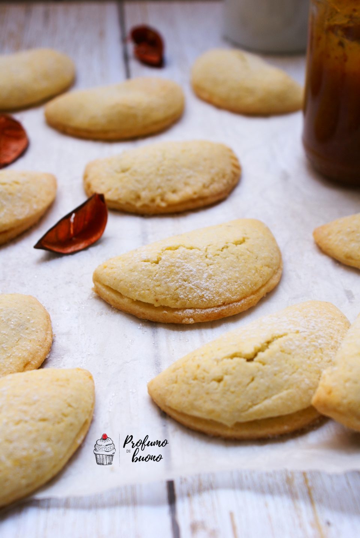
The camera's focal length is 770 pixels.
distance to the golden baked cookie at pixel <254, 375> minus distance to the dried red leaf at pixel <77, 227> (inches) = -3.8
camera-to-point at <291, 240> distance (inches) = 16.0
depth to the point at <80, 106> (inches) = 19.2
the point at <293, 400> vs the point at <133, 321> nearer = point at <293, 400>
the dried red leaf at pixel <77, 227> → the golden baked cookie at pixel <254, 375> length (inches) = 5.6
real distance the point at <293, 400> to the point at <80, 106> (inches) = 10.3
